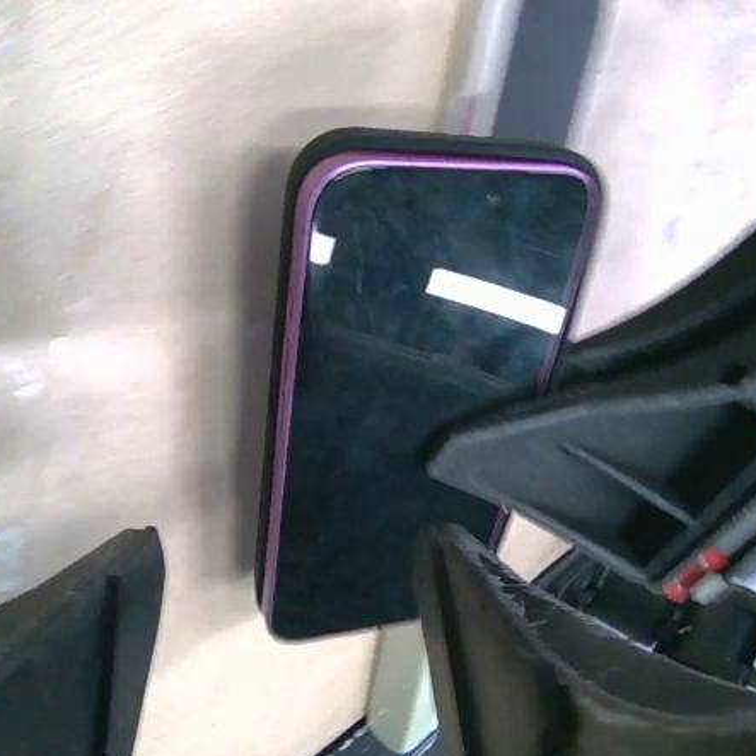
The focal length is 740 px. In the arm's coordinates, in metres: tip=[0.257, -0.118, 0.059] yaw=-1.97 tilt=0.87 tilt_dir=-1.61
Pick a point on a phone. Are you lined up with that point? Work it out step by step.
Phone: at (439, 222)
Going straight down, the gripper lands at: (133, 438)
Error right in the picture ≈ 0.056 m
Error up in the picture ≈ 0.051 m
Picture right, in the arm's axes = (cos(yaw), sin(yaw)) = (cos(-1.97), sin(-1.97)) = (-0.389, -0.921)
Picture up, in the arm's axes = (-sin(yaw), cos(yaw)) = (0.921, -0.389)
Move = error right × picture right + error up × picture up = 0.056 × (-0.389, -0.921) + 0.051 × (0.921, -0.389) = (0.025, -0.071) m
Goal = tip + move = (0.257, -0.118) + (0.025, -0.071) = (0.282, -0.189) m
Distance to move = √(0.025² + (-0.071)²) = 0.075 m
Lined up (within 0.02 m)? 0.075 ≥ 0.02, so no
